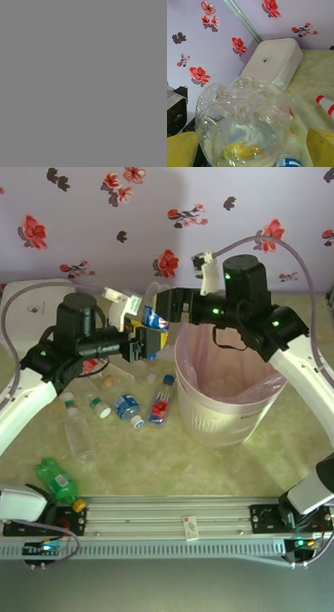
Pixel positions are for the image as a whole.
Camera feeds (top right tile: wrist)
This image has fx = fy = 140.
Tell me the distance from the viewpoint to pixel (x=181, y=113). 132 mm.
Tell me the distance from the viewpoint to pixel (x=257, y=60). 671 mm.
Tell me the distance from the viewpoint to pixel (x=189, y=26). 605 mm.
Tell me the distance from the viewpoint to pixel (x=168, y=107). 110 mm.
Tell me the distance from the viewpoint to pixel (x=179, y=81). 635 mm.
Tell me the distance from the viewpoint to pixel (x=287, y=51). 577 mm.
